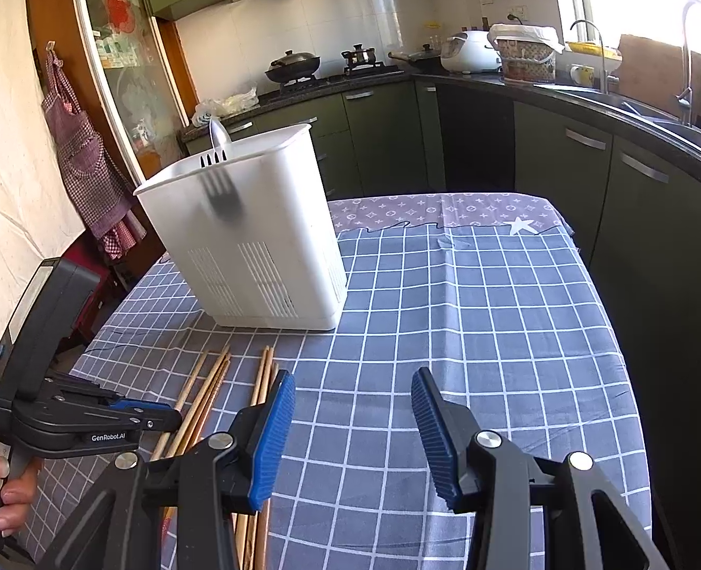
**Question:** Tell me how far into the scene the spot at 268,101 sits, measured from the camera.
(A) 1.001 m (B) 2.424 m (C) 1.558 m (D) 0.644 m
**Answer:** (C) 1.558 m

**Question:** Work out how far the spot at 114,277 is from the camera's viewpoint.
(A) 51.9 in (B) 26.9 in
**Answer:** (A) 51.9 in

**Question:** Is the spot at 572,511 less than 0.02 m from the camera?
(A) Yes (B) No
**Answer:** (B) No

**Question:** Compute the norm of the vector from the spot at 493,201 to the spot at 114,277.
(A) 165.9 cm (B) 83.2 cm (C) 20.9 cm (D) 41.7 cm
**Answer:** (A) 165.9 cm

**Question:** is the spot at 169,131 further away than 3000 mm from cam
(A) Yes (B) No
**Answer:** (B) No

